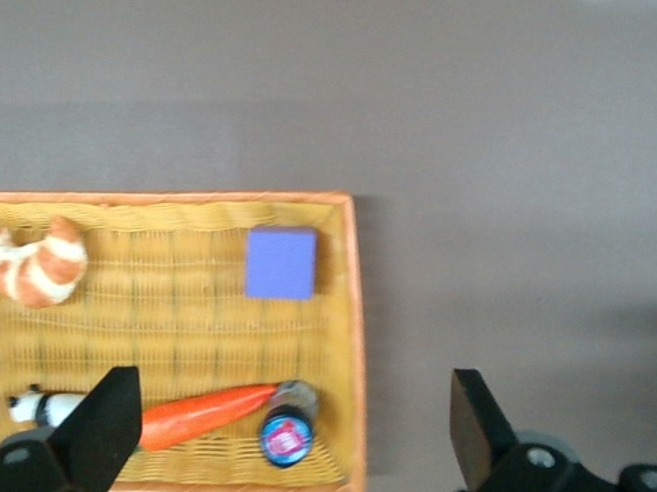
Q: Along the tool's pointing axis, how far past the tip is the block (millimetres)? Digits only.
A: 310
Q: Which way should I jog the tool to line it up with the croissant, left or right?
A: left
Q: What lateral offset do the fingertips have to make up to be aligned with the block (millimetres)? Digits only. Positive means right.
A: -34
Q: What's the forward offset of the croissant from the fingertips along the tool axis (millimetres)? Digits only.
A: 329
